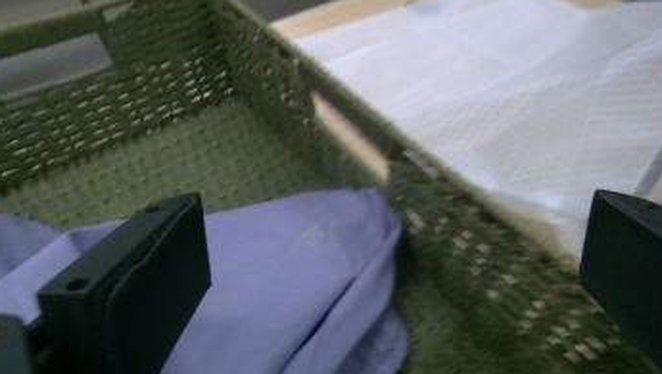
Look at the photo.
[request] Depth estimate for the garment at (311, 277), please.
[a] 54 mm [b] 439 mm [c] 219 mm [d] 109 mm
[reply] c
[request] Distance of the spot at pixel (528, 185) from camera < 800 mm?
[a] Yes [b] No
[reply] a
[request] What depth does the camera see the basket at (263, 75) at?
[a] 323 mm [b] 581 mm
[reply] a
[request] What's the spatial distance between the spot at pixel (492, 121) and the basket at (263, 75)?
[a] 312 mm [b] 216 mm
[reply] b
